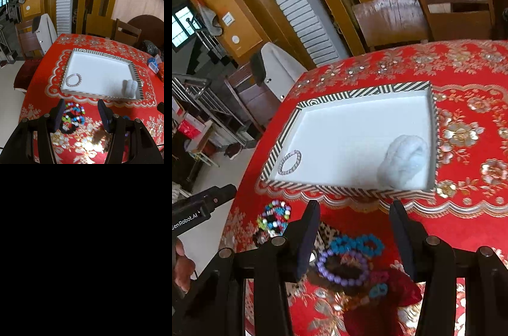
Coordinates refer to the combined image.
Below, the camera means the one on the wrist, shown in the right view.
<question>How wide should I open the fingers to get around the fluffy pale scrunchie at (406,161) in inches?</question>
<answer>2.2</answer>
<question>Whats the length of the fluffy pale scrunchie at (406,161)
In inches, please.</question>
<answer>3.6</answer>
